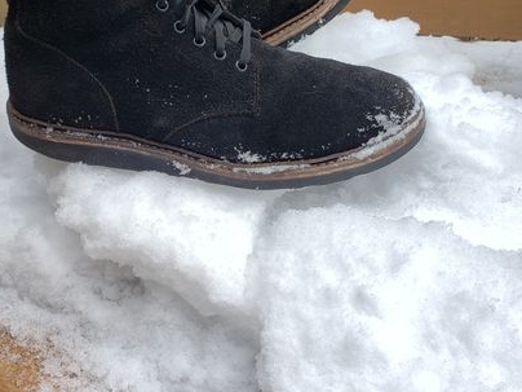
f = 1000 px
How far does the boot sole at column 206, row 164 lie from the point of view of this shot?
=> 73.2 cm
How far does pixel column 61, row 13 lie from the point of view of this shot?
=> 72.0 cm
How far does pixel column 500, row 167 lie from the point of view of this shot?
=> 76.7 cm
